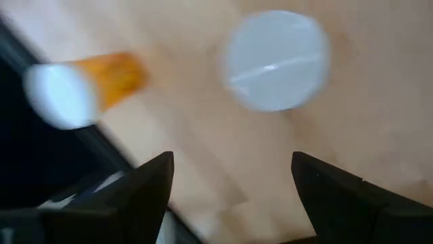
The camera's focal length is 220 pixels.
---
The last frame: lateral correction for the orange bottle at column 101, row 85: left
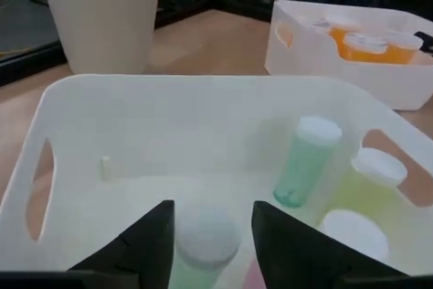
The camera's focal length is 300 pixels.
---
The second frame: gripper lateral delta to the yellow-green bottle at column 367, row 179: 9 cm right
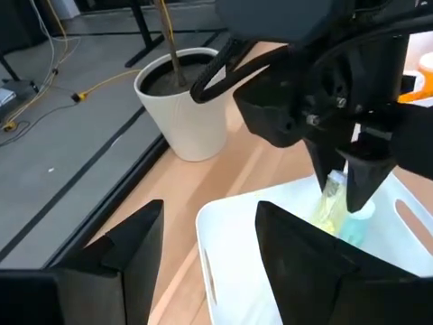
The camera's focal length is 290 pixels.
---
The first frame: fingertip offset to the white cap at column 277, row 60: 2 cm right / 5 cm up / 1 cm forward
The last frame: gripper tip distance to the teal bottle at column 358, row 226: 25 cm
